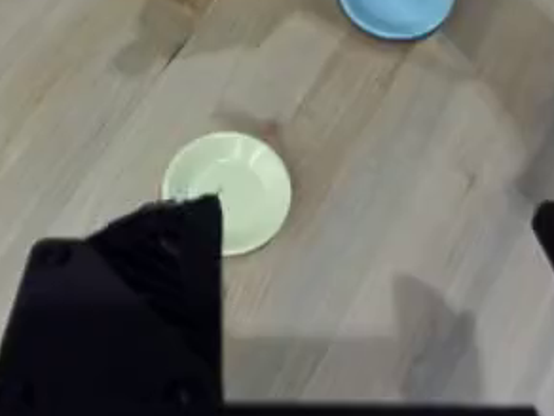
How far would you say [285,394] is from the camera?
0.406m

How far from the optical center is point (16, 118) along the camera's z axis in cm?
44.0

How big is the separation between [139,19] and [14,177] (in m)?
0.137

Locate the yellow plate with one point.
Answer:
[230, 187]

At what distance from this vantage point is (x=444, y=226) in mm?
438

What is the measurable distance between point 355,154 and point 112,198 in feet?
0.517

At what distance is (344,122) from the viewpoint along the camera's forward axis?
45.3cm

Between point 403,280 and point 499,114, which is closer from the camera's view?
point 403,280

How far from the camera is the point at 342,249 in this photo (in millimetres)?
430

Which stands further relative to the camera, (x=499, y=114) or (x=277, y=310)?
(x=499, y=114)

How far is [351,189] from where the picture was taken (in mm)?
441

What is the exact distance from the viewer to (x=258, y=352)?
0.410 m

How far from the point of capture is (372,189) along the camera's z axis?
1.450 feet

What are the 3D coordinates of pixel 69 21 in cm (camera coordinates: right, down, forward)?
(-14.4, -12.8, 46.2)

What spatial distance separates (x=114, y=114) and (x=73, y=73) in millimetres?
43

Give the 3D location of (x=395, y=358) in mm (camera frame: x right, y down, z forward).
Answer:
(68, 87, 414)

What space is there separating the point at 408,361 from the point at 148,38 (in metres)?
0.266

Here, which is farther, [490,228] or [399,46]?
[399,46]
